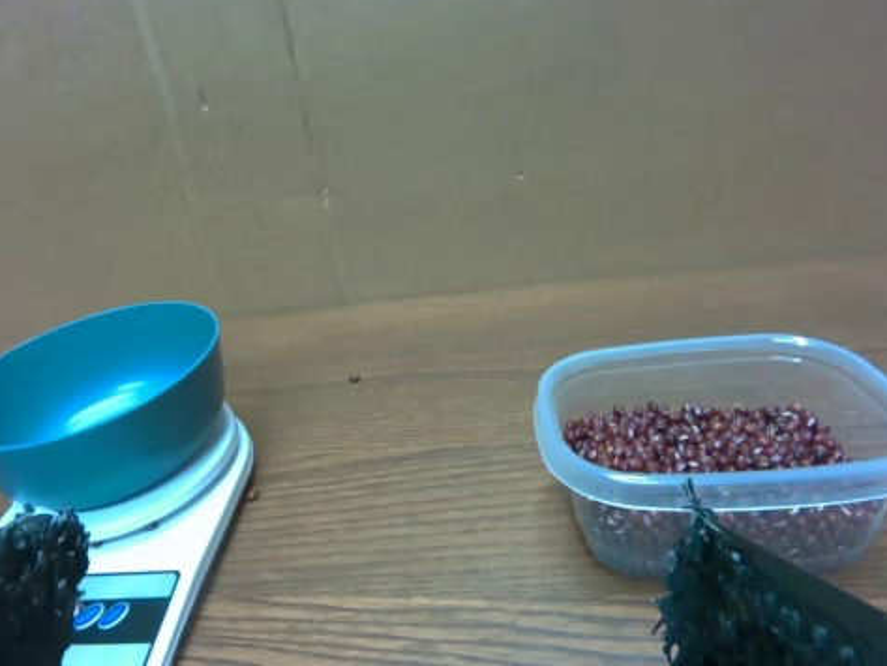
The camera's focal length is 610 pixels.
To bring the tool in line with the blue bowl at [111, 423], nudge it left.
To bring the tool in line with the scale at [156, 535], nudge it left.
